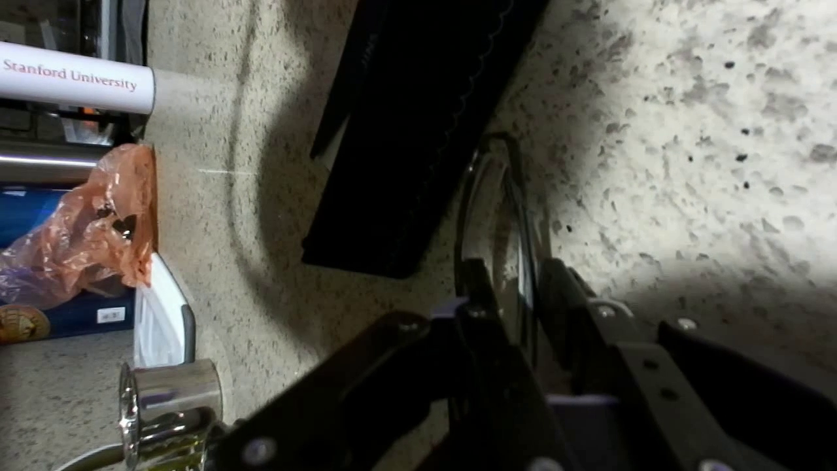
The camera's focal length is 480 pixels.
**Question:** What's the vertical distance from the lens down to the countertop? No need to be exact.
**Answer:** The camera is at 6 in.

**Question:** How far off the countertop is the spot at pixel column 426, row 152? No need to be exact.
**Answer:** It's 1 in up.

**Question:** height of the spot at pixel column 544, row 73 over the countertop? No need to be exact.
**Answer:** It's 0 in up.

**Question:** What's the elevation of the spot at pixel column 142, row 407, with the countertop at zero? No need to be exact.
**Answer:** It's 3 in up.

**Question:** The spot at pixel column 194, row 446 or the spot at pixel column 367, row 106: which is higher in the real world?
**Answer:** It's the spot at pixel column 367, row 106.

